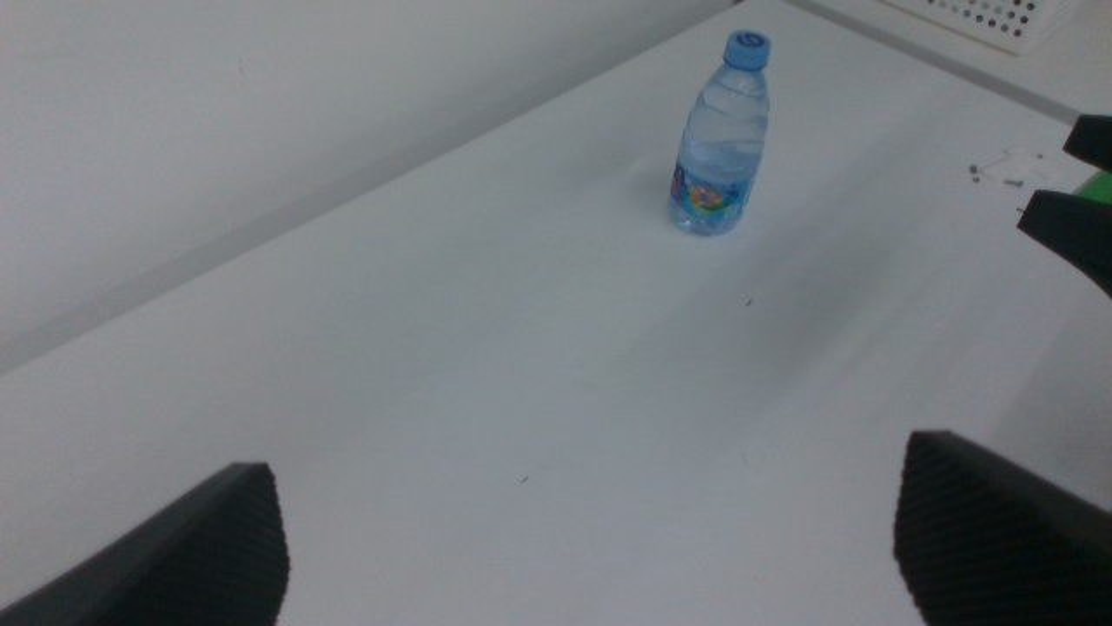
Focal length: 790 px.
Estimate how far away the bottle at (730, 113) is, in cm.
63.5
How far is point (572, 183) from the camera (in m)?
0.700
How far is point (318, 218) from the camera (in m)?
0.666
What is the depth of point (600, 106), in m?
0.776
